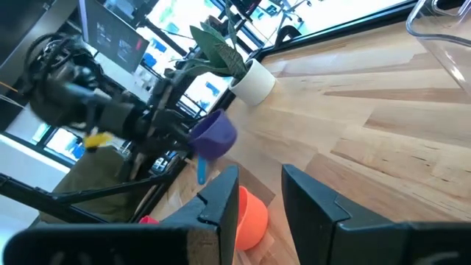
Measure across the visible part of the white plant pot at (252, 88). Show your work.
Real size ≈ 9.2 cm
Edges: (241, 99), (265, 68)
Size in the image = √((265 - 241)² + (99 - 68)²) = 39 px
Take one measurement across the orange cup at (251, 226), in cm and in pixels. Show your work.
Real size ≈ 6.5 cm
Edges: (250, 247), (254, 196)
Size in the image = √((254 - 250)² + (247 - 196)²) = 51 px
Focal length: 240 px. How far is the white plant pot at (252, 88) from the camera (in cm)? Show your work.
Depth = focal length · real size / size in the image = 240 · 9.2 / 39 = 56.6 cm
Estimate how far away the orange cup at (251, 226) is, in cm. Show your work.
Depth = focal length · real size / size in the image = 240 · 6.5 / 51 = 30.6 cm
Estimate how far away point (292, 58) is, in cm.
59.8
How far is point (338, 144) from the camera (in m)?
0.310
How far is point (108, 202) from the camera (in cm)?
133.2
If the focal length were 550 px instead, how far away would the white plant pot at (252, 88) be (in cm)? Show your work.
Depth = focal length · real size / size in the image = 550 · 9.2 / 39 = 129.7 cm
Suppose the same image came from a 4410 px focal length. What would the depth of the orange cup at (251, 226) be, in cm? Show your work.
Depth = focal length · real size / size in the image = 4410 · 6.5 / 51 = 562.1 cm
